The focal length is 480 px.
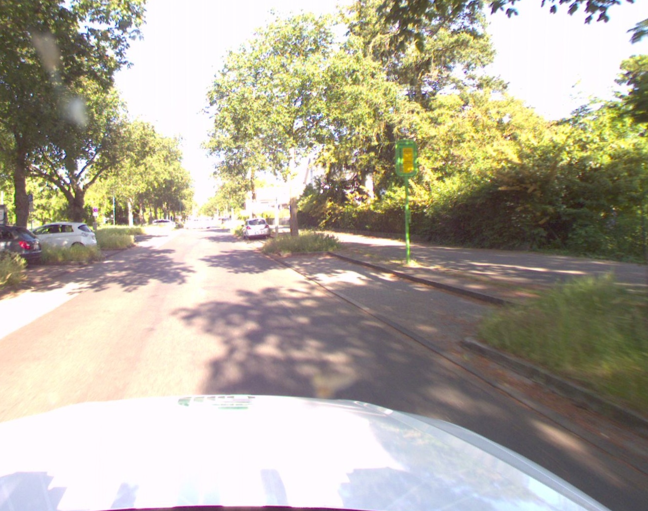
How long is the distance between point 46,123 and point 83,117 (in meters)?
3.73

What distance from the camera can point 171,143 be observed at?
55.2 metres

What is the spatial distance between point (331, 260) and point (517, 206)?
5.76 m

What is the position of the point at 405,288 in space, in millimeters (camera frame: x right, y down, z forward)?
(1539, 642, 10628)

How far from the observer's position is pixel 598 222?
1562 centimetres

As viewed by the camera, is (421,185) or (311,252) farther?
(421,185)

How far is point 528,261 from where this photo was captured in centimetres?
1325

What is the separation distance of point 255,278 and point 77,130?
10617 mm

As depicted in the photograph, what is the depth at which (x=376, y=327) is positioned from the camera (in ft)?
23.6

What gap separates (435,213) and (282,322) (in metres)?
14.4

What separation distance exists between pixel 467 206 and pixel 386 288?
9213 millimetres

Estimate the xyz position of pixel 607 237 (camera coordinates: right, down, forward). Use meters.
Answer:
(7.06, -0.54, 14.64)

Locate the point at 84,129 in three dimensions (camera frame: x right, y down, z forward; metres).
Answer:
(-9.48, -4.91, 17.22)

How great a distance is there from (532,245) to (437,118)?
30.7ft

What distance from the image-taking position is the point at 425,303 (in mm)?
8932

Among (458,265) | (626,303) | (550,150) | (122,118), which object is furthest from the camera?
(122,118)

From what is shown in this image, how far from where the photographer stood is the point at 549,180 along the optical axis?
51.0ft

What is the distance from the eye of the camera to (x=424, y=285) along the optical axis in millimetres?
10890

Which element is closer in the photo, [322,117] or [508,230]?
[508,230]

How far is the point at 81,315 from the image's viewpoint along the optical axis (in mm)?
7330

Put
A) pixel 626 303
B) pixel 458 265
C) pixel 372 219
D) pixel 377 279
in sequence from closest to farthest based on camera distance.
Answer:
pixel 626 303 < pixel 377 279 < pixel 458 265 < pixel 372 219

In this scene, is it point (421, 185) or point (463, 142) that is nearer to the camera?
point (463, 142)

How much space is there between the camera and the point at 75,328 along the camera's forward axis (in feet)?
21.0
